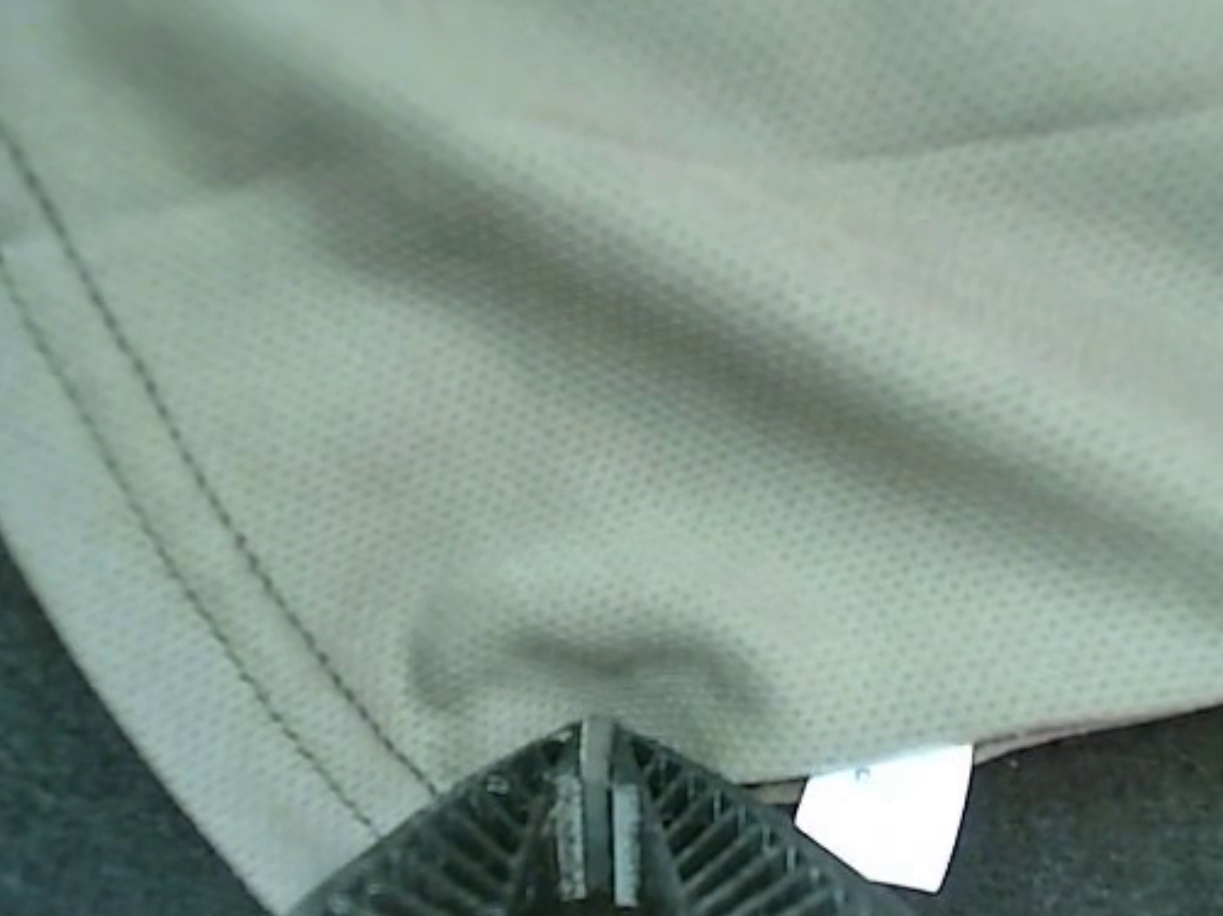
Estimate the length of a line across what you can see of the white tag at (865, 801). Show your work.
Real span ≈ 2.3 cm
Opposite edges: (804, 788), (959, 821)
Apparent span = √((959 − 804)² + (821 − 788)²) = 158 px
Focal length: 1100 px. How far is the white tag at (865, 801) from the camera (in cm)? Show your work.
Distance = focal length × real span / apparent span = 1100 × 2.3 / 158 = 16.0 cm
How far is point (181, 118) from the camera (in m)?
0.151
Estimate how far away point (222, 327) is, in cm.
15.0
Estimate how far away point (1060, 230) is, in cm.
15.4
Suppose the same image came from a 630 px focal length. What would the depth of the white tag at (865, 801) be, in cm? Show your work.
Distance = focal length × real span / apparent span = 630 × 2.3 / 158 = 9.2 cm
